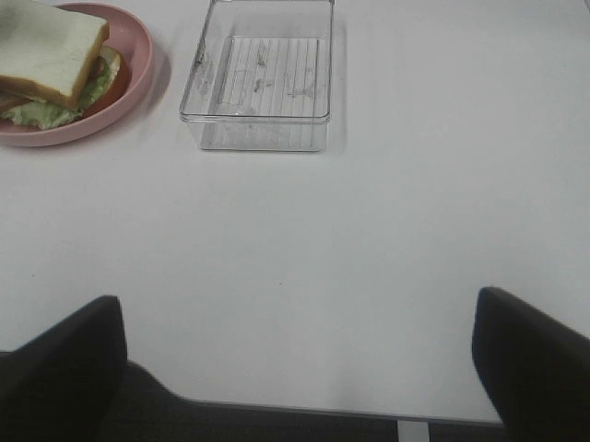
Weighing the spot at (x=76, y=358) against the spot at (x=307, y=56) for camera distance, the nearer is the spot at (x=76, y=358).
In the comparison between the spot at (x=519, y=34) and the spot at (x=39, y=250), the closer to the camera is the spot at (x=39, y=250).
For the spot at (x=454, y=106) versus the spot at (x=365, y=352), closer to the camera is the spot at (x=365, y=352).
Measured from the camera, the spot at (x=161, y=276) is 14.3 in away.
